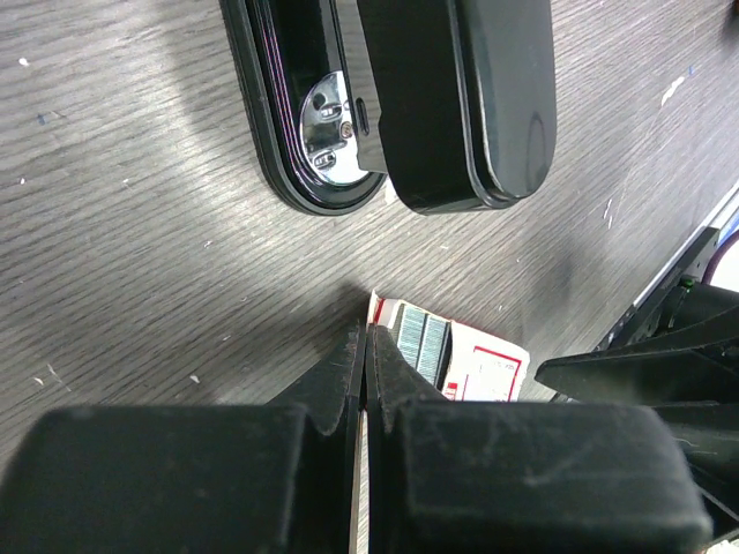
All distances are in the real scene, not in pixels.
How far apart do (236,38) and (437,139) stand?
55mm

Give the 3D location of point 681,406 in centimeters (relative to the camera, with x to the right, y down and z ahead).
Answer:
(12.9, 5.3, 18.5)

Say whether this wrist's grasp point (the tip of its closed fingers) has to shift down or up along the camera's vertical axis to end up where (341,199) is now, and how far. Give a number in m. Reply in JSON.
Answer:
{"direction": "up", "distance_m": 0.039}

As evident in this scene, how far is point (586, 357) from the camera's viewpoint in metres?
0.222

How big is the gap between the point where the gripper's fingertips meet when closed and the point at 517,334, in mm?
117

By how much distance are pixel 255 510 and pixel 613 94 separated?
26.1cm

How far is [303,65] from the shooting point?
0.344ft

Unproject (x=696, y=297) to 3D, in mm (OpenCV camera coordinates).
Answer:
(264, 15, 361)

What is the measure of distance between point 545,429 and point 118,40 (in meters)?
0.101

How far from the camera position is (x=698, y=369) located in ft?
0.676

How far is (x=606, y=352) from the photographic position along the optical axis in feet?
0.722

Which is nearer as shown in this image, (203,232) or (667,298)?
(203,232)

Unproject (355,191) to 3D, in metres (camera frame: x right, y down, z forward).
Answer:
(-0.004, -0.024, 0.126)

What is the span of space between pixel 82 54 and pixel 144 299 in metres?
0.052

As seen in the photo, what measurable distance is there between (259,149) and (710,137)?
391mm

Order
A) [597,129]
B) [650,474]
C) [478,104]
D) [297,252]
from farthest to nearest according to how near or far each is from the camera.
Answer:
[597,129] > [297,252] > [478,104] > [650,474]

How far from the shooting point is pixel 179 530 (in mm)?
29

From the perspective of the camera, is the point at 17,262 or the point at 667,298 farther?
the point at 667,298

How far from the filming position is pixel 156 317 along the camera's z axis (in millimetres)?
109

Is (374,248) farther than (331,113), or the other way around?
(374,248)

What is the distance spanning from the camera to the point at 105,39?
8.7 centimetres

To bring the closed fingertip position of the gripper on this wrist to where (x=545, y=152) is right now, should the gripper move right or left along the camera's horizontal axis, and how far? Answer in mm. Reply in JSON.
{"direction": "right", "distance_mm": 36}

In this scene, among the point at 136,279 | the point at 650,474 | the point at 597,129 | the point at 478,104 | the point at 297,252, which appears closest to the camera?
the point at 650,474

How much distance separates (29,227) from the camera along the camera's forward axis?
87 mm

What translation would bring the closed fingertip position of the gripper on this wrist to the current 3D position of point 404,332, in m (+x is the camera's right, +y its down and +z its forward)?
(0.015, 0.002, 0.012)

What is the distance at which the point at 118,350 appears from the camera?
0.105 m

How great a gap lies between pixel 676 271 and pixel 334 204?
1.225 ft
